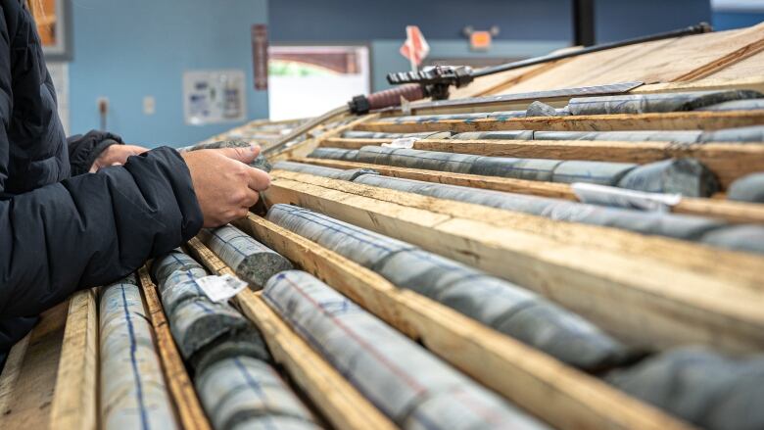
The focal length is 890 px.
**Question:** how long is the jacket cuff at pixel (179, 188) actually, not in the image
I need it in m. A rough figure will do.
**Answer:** 0.12

